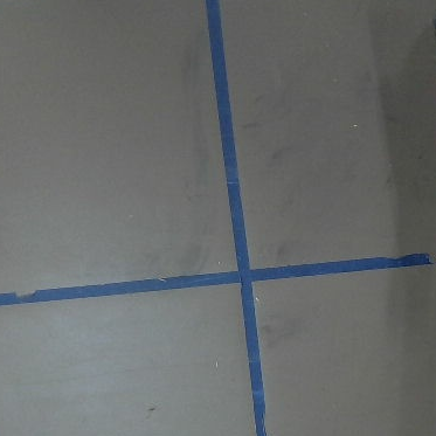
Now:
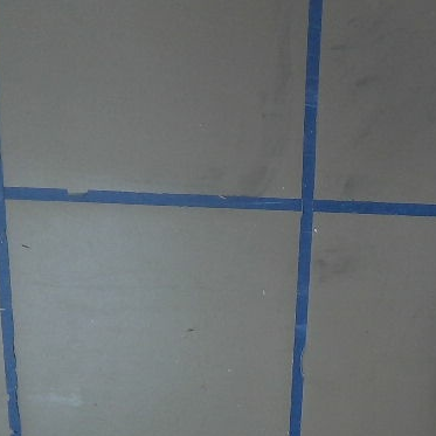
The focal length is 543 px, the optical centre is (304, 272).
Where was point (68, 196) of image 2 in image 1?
[18, 299]
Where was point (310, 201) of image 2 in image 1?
[247, 272]
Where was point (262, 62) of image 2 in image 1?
[180, 149]
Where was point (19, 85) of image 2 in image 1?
out of view
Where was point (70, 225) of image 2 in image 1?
[23, 325]
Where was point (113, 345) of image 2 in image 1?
[81, 433]
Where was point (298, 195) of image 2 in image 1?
[235, 268]
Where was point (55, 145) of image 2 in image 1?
out of view
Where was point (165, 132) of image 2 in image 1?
[99, 227]
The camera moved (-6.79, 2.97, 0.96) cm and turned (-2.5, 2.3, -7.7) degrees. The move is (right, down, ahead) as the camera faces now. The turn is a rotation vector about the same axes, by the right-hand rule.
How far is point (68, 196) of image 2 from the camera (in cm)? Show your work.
Match in image 1: (18, 299)
Lens distortion: small
Without the rotation = (18, 299) rotated by (2.5, -2.3, 7.7) degrees = (-10, 235)
Parallax in x = -10 - 68 = -78 px
Pixels from centre = -10 - 304 = -314 px
Depth = (focal length × move right - pixels from centre × move ahead) / parallax = (543 × (-6.79) - (-314) × 0.96) / (-78) = (-3686.97 - (-301.44)) / (-78) = -3385.53 / (-78) = 43.4 cm
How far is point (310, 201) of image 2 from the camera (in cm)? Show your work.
Match in image 1: (247, 272)
Lens distortion: small
Without the rotation = (247, 272) rotated by (2.5, -2.3, 7.7) degrees = (227, 239)
Parallax in x = 227 - 310 = -83 px
Pixels from centre = 227 - 304 = -77 px
Depth = (focal length × move right - pixels from centre × move ahead) / parallax = (543 × (-6.79) - (-77) × 0.96) / (-83) = (-3686.97 - (-73.92)) / (-83) = -3613.05 / (-83) = 43.5 cm
